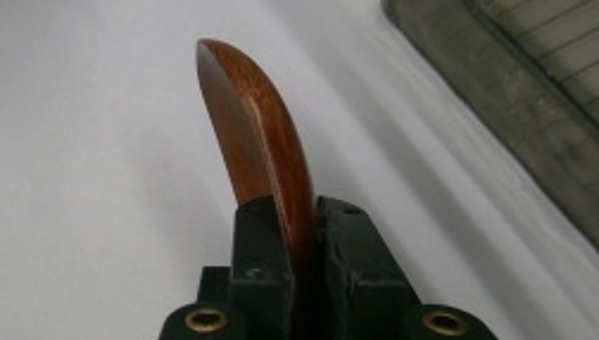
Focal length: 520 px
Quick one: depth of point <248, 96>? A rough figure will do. 95 mm.
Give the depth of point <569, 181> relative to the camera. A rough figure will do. 140 mm.
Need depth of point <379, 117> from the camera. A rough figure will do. 164 mm.
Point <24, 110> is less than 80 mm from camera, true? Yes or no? No.
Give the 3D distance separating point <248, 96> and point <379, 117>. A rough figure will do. 77 mm.
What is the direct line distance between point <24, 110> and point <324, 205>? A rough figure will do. 120 mm.
